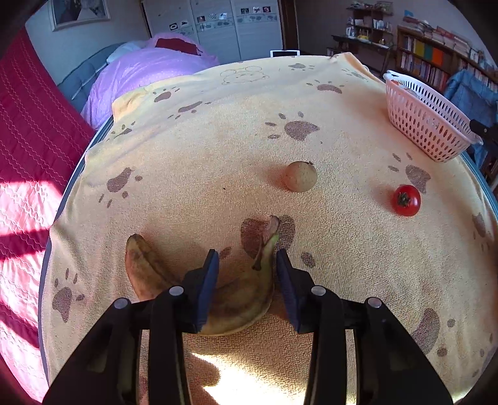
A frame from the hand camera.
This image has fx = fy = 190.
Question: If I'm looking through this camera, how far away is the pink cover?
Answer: 739 millimetres

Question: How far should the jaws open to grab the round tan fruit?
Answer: 29 millimetres

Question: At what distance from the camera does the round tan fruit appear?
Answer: 146 millimetres

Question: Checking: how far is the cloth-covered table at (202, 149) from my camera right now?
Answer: 207 millimetres

